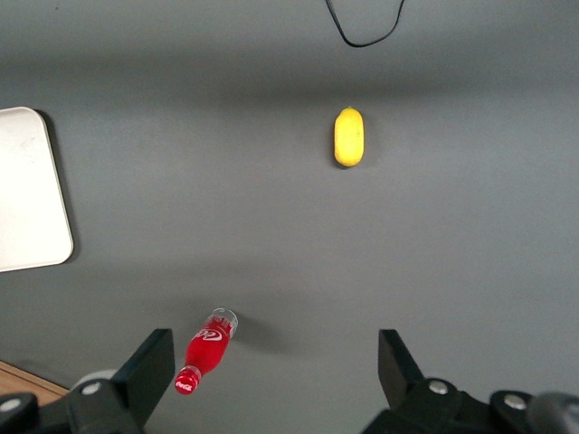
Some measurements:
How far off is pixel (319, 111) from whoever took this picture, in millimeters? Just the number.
556

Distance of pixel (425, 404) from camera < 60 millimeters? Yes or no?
No

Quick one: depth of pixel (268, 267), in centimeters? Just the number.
59.6

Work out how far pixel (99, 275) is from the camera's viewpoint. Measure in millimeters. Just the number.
609

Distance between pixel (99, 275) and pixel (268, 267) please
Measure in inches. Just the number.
11.3

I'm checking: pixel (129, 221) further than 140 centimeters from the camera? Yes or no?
No

